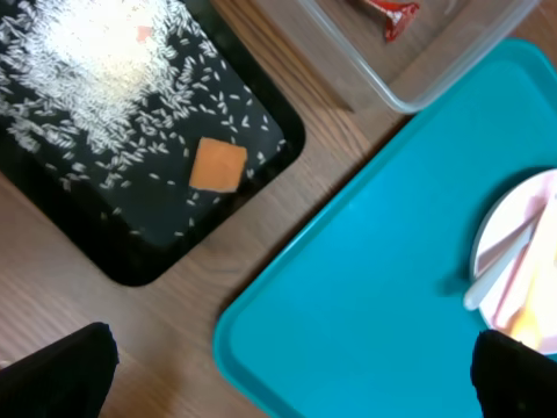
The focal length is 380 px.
Say someone nudges the black tray located at (132,253) straight toward the middle of the picture. Would it slide right or left?
(A) left
(B) right
=> B
Which side of the frame, right or left, holds the black tray located at (132,253)?
(A) right
(B) left
=> B
